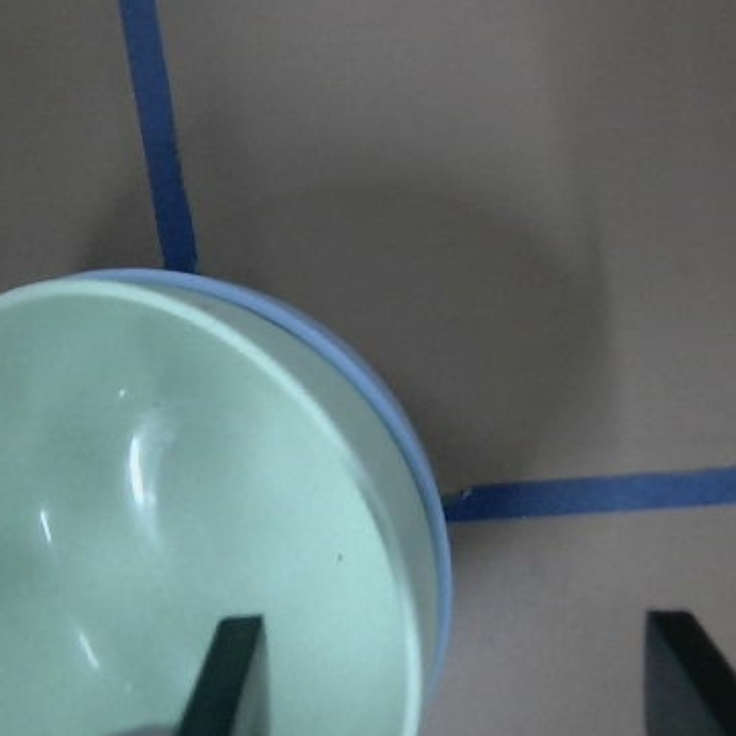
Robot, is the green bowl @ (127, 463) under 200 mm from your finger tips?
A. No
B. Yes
B

